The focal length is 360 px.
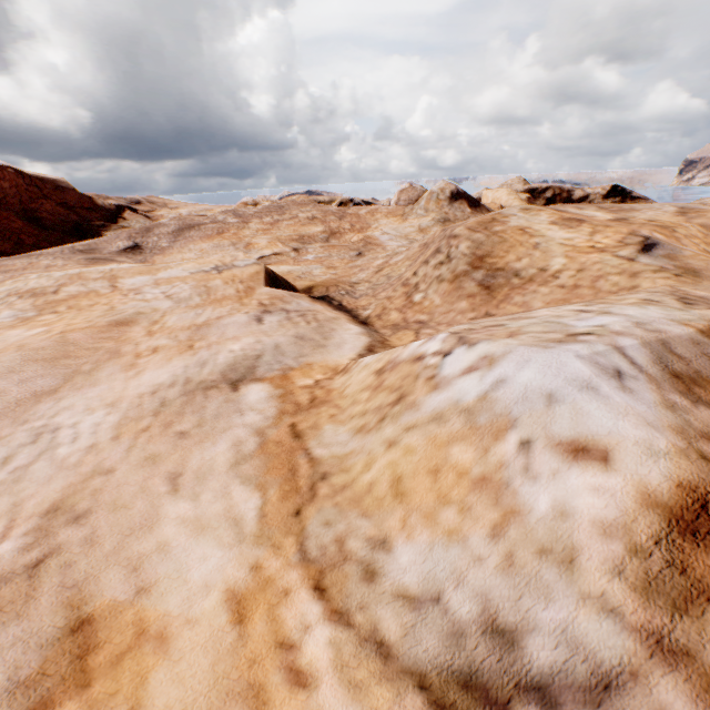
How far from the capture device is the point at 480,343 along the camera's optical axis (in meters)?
3.16

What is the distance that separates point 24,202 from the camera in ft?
80.2

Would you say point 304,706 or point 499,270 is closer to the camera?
point 304,706

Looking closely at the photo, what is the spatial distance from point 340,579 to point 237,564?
732 millimetres

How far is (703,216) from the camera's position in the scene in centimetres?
714

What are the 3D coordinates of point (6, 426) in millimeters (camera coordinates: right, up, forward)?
(-3760, -771, 3826)

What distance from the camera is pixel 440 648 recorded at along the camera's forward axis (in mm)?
2027

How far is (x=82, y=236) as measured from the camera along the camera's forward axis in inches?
1040

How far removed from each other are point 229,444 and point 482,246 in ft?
18.5

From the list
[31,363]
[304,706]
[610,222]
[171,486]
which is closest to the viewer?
[304,706]

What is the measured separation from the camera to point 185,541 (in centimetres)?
264

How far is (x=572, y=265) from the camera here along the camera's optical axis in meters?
5.59

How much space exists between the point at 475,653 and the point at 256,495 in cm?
179

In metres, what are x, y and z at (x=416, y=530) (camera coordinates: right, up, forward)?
(0.42, -1.19, 2.41)

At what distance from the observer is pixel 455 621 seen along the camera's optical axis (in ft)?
6.82

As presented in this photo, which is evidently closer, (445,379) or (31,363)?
(445,379)

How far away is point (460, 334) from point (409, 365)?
0.58 metres

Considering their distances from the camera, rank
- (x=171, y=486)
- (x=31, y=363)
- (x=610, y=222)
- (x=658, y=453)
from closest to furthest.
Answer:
(x=658, y=453) < (x=171, y=486) < (x=31, y=363) < (x=610, y=222)

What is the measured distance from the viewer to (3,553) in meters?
2.56

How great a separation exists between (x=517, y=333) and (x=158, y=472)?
3471mm

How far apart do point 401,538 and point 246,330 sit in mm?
4242

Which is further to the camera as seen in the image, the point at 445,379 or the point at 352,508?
the point at 445,379

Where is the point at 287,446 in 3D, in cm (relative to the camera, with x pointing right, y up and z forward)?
(-62, -84, 325)
